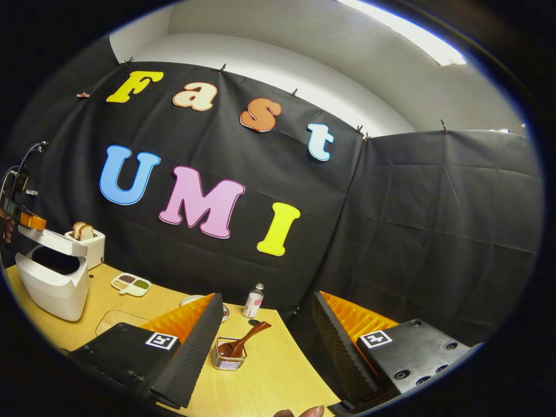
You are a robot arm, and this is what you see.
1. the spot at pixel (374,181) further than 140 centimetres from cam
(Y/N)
N.
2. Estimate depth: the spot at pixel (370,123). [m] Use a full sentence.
The estimated depth of the spot at pixel (370,123) from the camera is 1.411 metres.
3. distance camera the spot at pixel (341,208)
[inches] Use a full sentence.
Measured from the camera, the spot at pixel (341,208) is 45.5 inches away.
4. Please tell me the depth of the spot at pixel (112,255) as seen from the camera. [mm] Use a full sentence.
From the viewpoint of this photo, the spot at pixel (112,255) is 615 millimetres away.
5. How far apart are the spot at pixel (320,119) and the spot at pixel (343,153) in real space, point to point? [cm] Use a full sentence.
In the real scene, the spot at pixel (320,119) and the spot at pixel (343,153) are separated by 31.9 centimetres, point to point.
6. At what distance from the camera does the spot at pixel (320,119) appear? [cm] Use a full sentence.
From where the picture was taken, the spot at pixel (320,119) is about 115.7 centimetres away.
